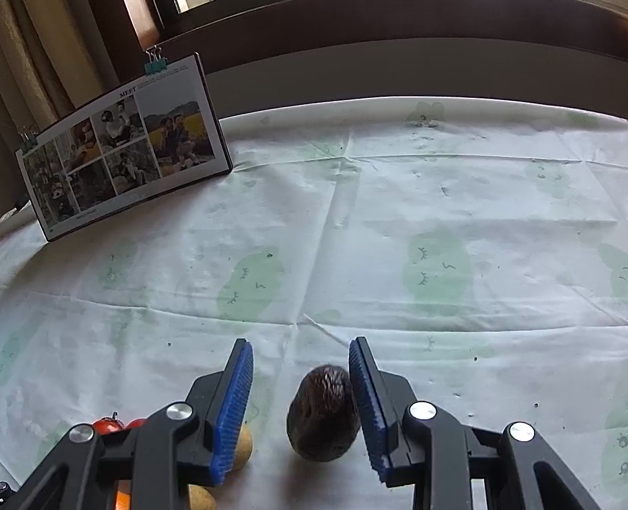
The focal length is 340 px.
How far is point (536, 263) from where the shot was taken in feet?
0.604

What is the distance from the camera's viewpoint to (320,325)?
0.624ft

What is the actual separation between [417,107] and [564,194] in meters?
0.196

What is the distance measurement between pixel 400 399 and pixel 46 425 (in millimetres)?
245

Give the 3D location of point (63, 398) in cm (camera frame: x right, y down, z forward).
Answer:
(-18.2, 10.4, 17.8)

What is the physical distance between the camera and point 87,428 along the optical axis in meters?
0.062

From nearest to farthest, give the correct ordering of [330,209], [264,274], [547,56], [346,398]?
[346,398] → [264,274] → [330,209] → [547,56]

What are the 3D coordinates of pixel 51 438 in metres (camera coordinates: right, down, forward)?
(-0.182, 0.127, 0.154)

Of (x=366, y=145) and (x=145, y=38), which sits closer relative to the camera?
(x=366, y=145)

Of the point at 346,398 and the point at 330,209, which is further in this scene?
the point at 330,209

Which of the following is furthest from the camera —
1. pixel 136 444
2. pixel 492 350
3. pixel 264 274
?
pixel 264 274

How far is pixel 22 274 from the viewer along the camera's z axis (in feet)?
1.065

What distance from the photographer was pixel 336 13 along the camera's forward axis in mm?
527

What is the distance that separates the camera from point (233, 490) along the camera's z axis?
0.421ft

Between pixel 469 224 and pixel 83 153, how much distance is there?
16.42 inches

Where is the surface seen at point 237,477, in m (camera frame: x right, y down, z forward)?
(-0.036, 0.107, 0.133)

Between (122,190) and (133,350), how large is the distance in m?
0.233

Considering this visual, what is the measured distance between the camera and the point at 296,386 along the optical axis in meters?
0.165

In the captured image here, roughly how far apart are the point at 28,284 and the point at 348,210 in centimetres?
38.7

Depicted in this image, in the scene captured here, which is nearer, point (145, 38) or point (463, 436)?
point (463, 436)

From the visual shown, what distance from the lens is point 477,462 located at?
0.065 metres

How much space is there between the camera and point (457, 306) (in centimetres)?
17.8

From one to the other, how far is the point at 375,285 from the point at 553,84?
25.35 inches
